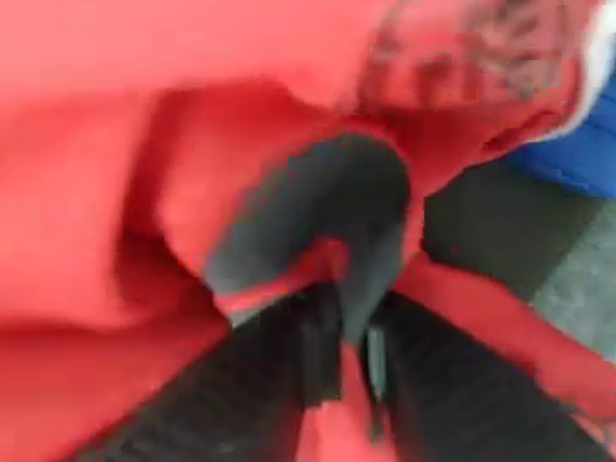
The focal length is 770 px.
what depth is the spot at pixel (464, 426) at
3.7 in
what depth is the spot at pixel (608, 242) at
6.5 in
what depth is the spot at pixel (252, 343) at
4.5 in
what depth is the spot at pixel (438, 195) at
6.1 in
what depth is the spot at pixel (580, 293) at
6.7 in
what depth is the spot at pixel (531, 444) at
3.5 in
